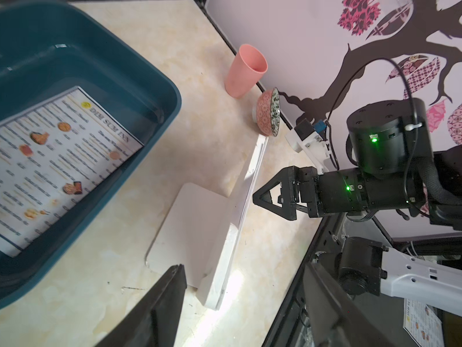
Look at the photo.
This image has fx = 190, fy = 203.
gripper tip distance to the menu at (42, 158) = 344 millimetres.
end effector to the pink cup at (240, 77) axial = 439 millimetres.
pre-approach TCP alignment for the pink cup at (240, 77) = Left by 7 millimetres; up by 56 millimetres.
